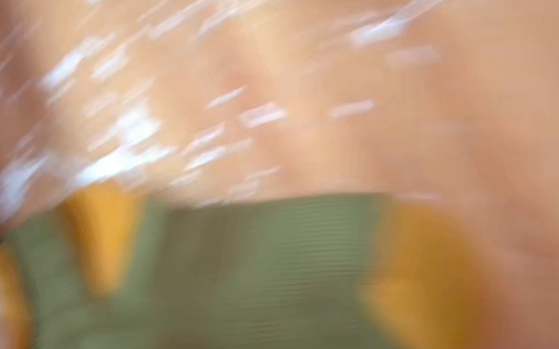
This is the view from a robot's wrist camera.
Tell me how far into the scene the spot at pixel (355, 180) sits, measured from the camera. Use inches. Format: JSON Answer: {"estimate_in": 8.7}
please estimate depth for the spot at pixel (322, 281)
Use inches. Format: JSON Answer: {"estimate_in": 8.0}
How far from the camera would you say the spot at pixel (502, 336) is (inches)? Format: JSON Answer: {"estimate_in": 8.7}
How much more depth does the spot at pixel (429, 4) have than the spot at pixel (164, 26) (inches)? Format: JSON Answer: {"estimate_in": 1.7}
